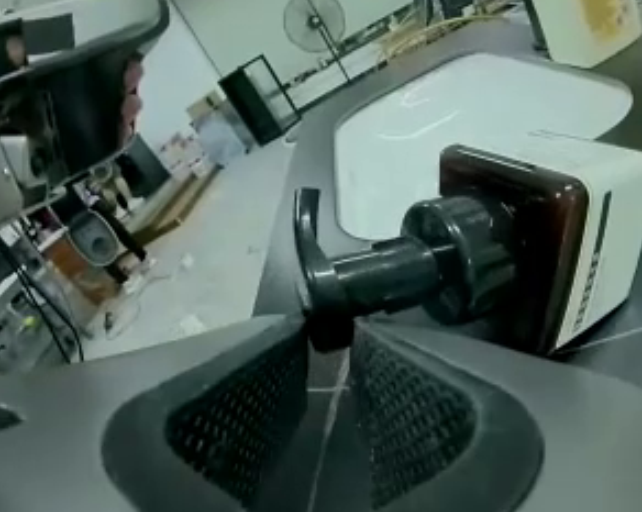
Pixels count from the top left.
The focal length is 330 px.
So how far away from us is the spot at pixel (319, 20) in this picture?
3.34 meters
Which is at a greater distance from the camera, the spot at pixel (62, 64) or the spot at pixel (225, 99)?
The spot at pixel (225, 99)
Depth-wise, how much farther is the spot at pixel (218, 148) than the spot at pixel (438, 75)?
3.82 meters
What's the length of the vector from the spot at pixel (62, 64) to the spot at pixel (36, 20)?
0.03 meters
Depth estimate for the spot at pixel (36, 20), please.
0.11 meters
